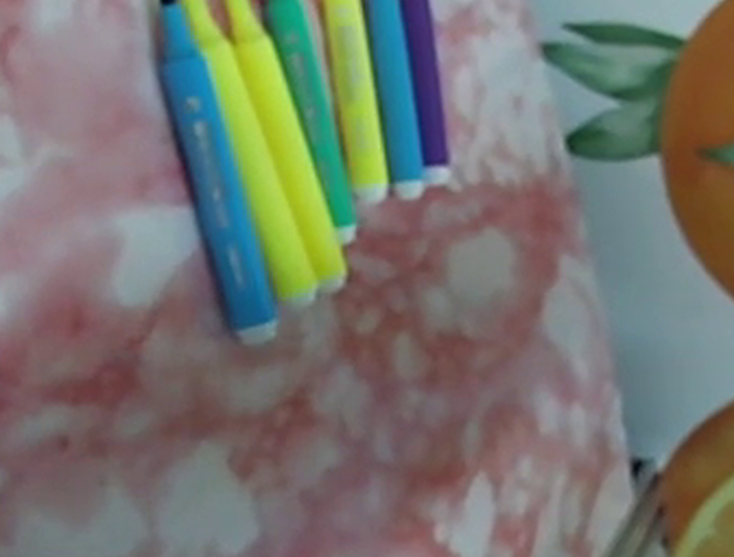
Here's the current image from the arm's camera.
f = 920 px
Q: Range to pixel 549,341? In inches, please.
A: About 21.7 inches
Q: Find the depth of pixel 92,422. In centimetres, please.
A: About 25.9 centimetres
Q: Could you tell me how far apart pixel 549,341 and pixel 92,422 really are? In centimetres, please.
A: About 34.9 centimetres
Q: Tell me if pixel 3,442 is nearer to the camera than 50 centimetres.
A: Yes
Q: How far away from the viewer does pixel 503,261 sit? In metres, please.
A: About 0.512 metres
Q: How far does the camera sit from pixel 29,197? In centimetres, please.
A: About 25.1 centimetres
